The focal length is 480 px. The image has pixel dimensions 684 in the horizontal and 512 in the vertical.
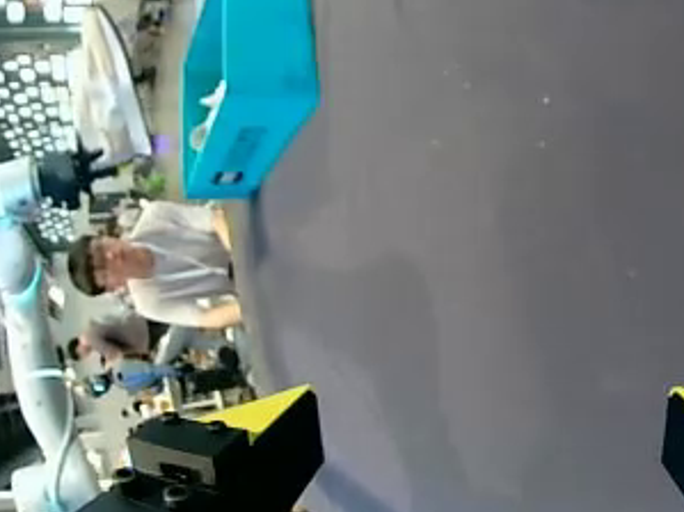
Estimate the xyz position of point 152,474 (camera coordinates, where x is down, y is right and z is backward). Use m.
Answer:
(0.041, -0.039, -0.081)

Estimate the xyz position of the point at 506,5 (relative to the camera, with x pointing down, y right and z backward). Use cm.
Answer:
(-20.4, 12.3, -33.5)

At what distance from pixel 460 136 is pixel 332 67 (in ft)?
0.934

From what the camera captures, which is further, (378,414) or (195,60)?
(195,60)

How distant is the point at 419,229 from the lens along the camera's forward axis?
46.3 cm

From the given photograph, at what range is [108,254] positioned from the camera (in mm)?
1551

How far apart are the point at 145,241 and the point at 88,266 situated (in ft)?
0.893

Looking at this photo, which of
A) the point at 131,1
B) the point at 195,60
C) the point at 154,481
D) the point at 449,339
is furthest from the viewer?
the point at 131,1

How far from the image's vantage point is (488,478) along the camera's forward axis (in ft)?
1.356

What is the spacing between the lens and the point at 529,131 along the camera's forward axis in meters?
0.329

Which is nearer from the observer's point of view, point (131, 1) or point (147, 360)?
point (147, 360)

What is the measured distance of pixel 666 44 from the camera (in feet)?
0.725

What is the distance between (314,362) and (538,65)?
562 millimetres

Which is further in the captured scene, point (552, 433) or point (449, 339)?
point (449, 339)

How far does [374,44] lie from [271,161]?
33.5 cm

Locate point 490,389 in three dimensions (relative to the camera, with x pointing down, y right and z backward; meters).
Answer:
(0.119, 0.125, -0.396)

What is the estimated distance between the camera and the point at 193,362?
13.372ft

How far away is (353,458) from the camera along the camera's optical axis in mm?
673

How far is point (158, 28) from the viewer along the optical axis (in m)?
7.315

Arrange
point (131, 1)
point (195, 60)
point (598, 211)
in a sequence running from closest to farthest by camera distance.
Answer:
1. point (598, 211)
2. point (195, 60)
3. point (131, 1)

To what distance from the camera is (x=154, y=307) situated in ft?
5.682

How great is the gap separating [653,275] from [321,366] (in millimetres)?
544

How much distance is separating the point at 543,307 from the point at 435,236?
0.447 ft
